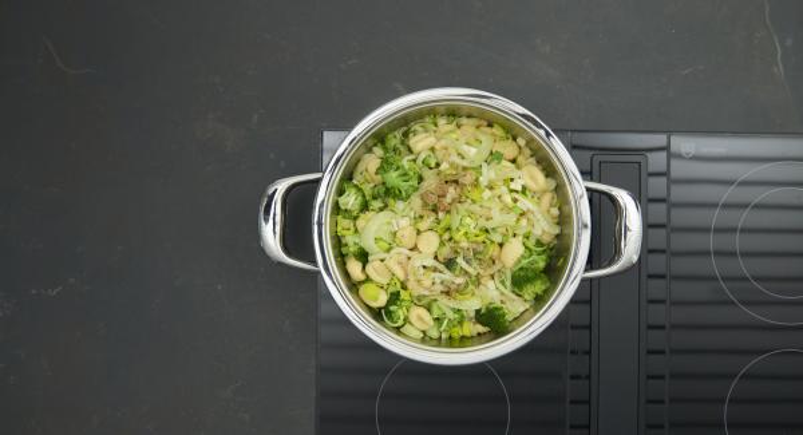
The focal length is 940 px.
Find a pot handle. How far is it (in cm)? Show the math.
Location: (621, 230)
Endpoints: (618, 272), (620, 189)
Span in the image = sqrt((620 - 618)^2 + (272 - 189)^2) = 83 px
Physical span: about 7.9 cm
Distance = focal length * physical span / span in the image = 940 * 7.9 / 83 = 89.5 cm
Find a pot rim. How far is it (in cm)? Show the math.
Location: (343, 285)
Endpoints: (321, 275), (581, 181)
Span in the image = sqrt((581 - 321)^2 + (275 - 181)^2) = 276 px
Physical span: about 25.9 cm
Distance = focal length * physical span / span in the image = 940 * 25.9 / 276 = 88.2 cm
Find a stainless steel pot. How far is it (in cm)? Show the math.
Location: (544, 155)
Endpoints: (260, 214), (640, 230)
Span in the image = sqrt((640 - 260)^2 + (230 - 214)^2) = 380 px
Physical span: about 36.1 cm
Distance = focal length * physical span / span in the image = 940 * 36.1 / 380 = 89.3 cm
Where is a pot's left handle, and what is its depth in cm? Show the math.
Location: (279, 217)
Endpoints: (279, 261), (283, 178)
Span in the image = sqrt((283 - 279)^2 + (261 - 178)^2) = 83 px
Physical span: about 8.0 cm
Distance = focal length * physical span / span in the image = 940 * 8.0 / 83 = 90.6 cm
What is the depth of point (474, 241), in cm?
92.1
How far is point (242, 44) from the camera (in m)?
1.144
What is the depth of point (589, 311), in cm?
100.9
